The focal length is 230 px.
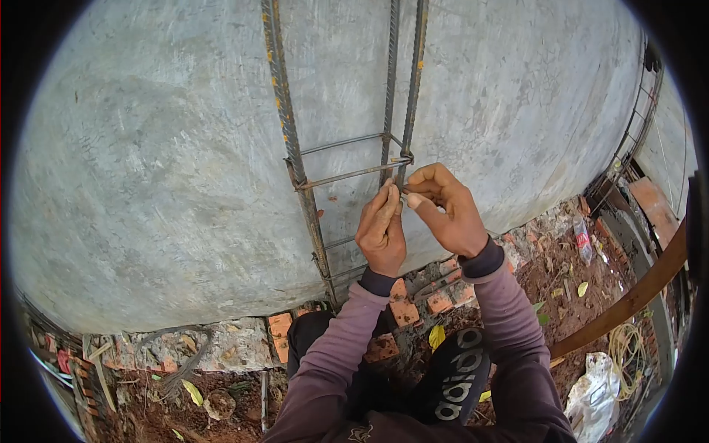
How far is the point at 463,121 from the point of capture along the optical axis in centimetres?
32.5

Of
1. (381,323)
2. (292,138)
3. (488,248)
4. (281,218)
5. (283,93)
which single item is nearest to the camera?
(283,93)

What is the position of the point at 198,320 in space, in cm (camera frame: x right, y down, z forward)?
(-53.0, 31.0, 57.5)

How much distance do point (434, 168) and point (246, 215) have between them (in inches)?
11.59

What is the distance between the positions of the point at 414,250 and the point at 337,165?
435 mm

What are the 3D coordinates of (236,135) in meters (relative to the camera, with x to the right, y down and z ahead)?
(-0.149, -0.113, 0.235)

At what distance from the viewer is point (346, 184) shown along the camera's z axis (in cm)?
36.6

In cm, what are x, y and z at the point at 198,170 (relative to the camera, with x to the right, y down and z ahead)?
(-21.5, -7.7, 24.6)

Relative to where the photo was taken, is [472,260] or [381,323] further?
[381,323]

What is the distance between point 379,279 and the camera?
341mm

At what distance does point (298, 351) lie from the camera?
1.492ft

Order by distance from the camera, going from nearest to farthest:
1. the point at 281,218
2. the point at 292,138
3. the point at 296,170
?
the point at 292,138 < the point at 296,170 < the point at 281,218

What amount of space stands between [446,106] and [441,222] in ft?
0.620

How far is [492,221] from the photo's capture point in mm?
695

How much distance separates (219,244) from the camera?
1.206 feet

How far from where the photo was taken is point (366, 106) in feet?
0.865

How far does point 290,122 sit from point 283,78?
4.2 centimetres

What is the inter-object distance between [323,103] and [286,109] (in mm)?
97

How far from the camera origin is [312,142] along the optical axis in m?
0.283

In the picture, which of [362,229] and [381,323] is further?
[381,323]

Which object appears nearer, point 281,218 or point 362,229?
point 362,229

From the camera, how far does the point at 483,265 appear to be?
252mm

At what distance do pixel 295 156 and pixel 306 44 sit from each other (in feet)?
0.421
